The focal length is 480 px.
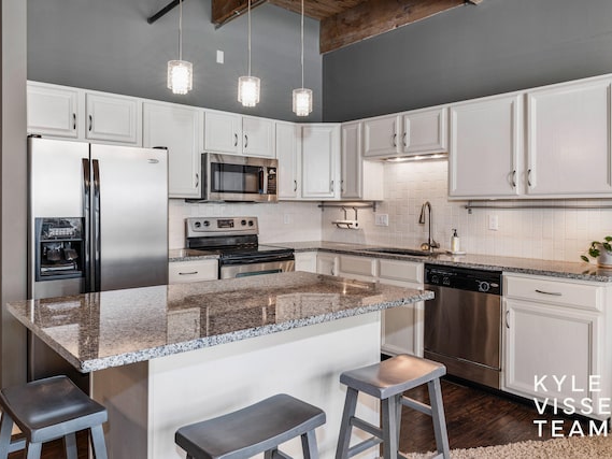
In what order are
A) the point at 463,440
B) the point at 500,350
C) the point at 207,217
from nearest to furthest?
the point at 463,440, the point at 500,350, the point at 207,217

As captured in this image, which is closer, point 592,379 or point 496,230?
point 592,379

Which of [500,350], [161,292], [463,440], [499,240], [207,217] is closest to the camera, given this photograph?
[161,292]

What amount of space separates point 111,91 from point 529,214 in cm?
353

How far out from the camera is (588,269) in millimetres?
3031

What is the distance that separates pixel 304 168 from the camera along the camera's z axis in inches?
189

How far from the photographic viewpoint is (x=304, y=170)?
4809mm

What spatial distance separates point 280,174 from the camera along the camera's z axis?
4702 millimetres

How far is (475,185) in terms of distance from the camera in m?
3.64

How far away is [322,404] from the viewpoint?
210 centimetres

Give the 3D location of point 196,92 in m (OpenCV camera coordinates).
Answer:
(-1.04, -1.29, 4.53)

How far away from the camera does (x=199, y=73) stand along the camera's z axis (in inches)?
179

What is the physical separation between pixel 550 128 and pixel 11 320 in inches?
139

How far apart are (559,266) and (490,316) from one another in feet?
1.85

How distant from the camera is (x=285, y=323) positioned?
5.24ft

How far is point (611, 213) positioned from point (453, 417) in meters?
1.74

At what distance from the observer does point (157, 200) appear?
3.27 metres

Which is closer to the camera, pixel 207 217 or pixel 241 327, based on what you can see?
pixel 241 327

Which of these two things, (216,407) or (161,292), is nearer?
(216,407)

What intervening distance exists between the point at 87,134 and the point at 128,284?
4.00ft

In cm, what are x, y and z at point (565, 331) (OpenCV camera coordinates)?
(158, 62, 291)

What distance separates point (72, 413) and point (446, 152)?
323 cm

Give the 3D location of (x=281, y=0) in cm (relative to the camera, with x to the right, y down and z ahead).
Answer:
(-25, -233, 487)
